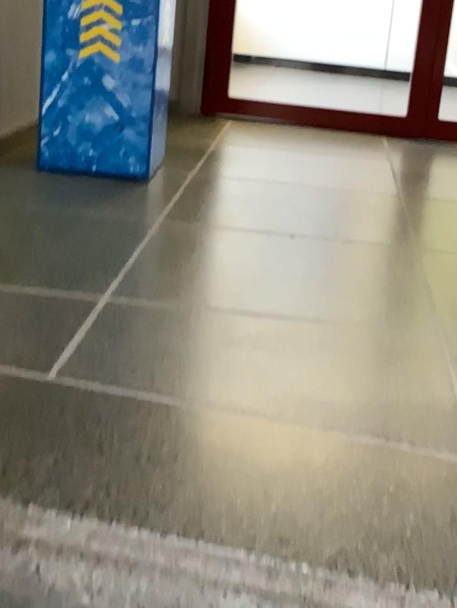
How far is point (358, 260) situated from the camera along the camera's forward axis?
8.47ft

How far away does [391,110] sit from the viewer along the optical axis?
15.7ft

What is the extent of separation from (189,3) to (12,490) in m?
3.51

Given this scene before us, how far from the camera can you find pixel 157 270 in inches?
93.7

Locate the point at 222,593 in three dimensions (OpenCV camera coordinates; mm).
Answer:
(-5, 385, 1409)

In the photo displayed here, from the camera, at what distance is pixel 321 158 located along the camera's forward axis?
3.92m

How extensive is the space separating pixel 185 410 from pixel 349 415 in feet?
0.91

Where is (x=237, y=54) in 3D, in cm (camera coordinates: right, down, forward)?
(4, -119, 470)

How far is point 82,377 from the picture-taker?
5.96 ft

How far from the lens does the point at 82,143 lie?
320 centimetres

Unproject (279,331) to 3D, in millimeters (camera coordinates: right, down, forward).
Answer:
(104, 55, 2070)

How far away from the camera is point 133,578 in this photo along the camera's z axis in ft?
4.73

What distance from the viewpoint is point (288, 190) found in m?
3.27

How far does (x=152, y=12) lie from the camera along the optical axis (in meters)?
3.18
